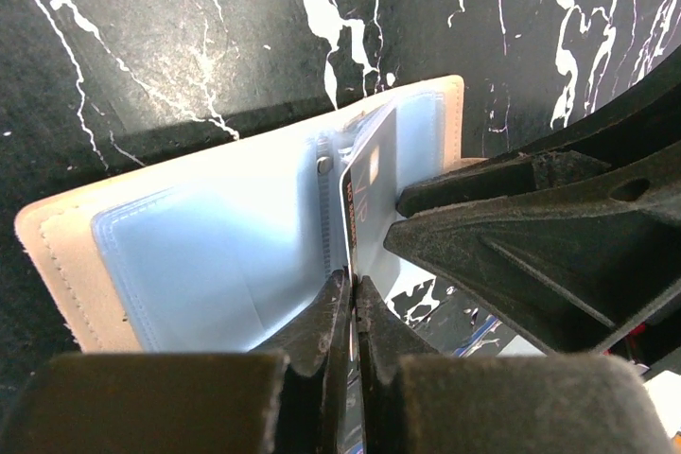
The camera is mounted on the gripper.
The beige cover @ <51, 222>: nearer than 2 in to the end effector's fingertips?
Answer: No.
